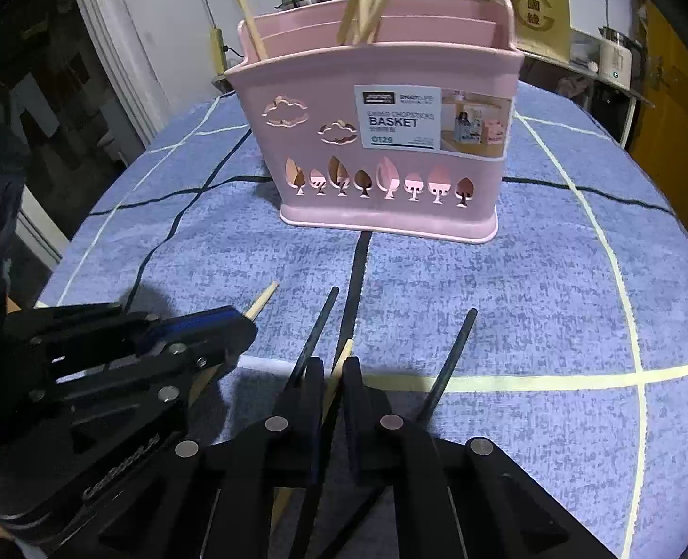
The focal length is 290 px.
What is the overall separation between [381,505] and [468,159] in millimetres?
158

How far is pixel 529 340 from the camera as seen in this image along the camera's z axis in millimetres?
116

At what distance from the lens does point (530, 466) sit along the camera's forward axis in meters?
0.083

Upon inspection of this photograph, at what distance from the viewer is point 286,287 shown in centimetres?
15.8

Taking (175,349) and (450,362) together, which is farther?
(450,362)

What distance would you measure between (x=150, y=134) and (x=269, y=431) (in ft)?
4.283

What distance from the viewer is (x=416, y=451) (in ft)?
0.212

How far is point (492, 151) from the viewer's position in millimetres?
115

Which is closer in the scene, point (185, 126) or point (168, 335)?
point (168, 335)

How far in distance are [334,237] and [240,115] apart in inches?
13.08

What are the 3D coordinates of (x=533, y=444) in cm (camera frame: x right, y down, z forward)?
(8.2, 6.8, 8.8)

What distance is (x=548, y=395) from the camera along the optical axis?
0.323ft

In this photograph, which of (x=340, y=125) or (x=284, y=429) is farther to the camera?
(x=340, y=125)

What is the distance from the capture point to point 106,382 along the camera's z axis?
6.5cm

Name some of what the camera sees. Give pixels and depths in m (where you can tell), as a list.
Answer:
- cardboard box (539,11)
- pink chopstick basket (392,166): 0.141 m

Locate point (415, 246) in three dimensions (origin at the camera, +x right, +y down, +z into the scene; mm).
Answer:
(40, -18, 159)

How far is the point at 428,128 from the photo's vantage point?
0.383ft
